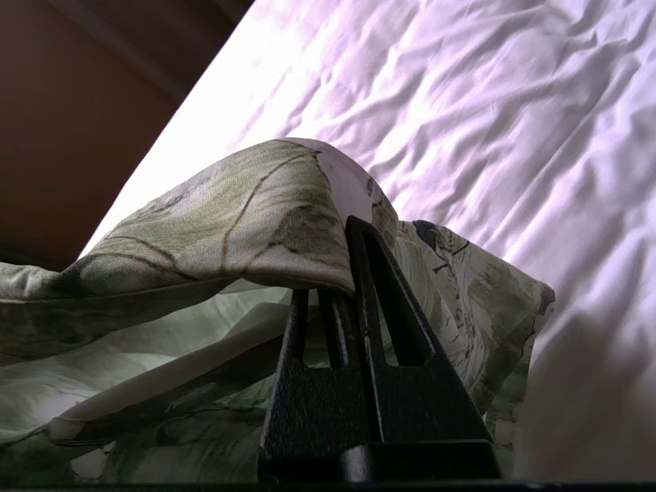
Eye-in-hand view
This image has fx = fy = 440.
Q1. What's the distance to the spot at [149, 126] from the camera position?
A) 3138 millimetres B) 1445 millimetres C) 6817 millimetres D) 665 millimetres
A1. B)

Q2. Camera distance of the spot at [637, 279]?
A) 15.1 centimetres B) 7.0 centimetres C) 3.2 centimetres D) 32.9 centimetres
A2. D)

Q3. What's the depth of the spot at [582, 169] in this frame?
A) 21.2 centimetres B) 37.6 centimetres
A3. B)

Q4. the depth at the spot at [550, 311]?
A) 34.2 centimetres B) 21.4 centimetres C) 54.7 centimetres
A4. A)

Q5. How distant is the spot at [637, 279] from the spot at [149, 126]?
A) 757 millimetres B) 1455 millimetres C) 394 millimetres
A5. B)

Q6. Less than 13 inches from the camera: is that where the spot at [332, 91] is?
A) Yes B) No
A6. B)

